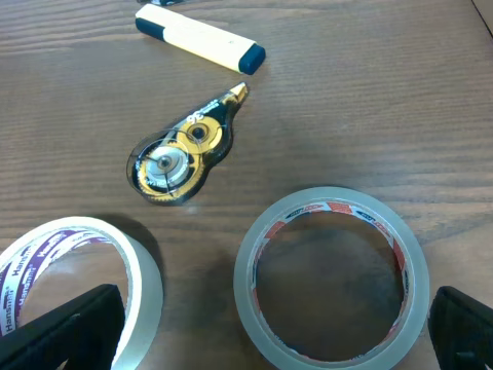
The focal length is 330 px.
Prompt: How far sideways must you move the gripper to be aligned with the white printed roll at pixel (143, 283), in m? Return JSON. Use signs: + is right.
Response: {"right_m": -0.062}

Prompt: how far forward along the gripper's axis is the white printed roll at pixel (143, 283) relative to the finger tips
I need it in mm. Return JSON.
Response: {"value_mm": 53}

